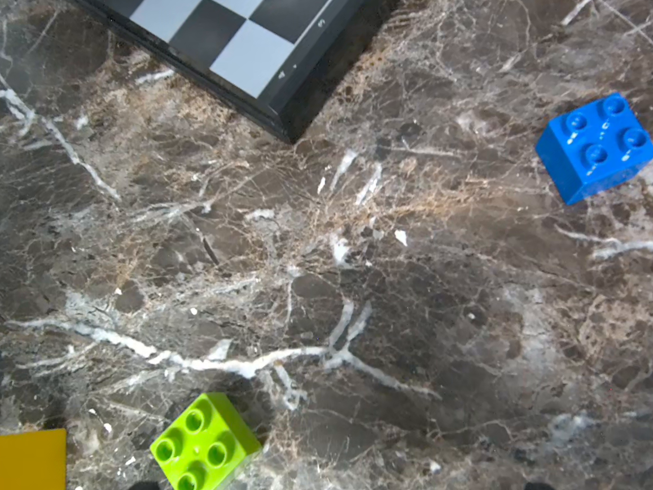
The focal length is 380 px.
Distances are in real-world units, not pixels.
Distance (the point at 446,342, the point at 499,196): 7 cm
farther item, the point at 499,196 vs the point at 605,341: the point at 499,196
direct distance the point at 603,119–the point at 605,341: 9 cm
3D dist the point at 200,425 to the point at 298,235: 9 cm
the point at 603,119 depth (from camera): 17 cm
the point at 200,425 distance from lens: 16 cm
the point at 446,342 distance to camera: 17 cm
